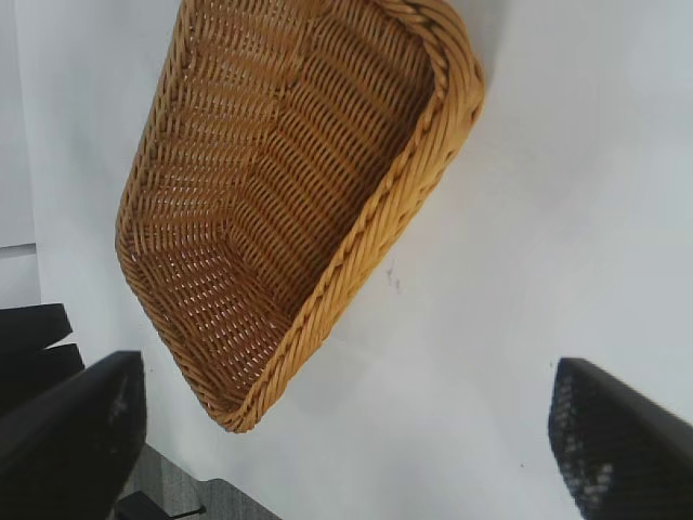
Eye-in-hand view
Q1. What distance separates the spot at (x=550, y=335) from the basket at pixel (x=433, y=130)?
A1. Around 131 mm.

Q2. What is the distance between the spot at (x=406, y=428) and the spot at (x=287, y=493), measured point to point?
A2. Around 165 mm.

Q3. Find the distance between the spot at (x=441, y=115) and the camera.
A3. Around 233 mm.

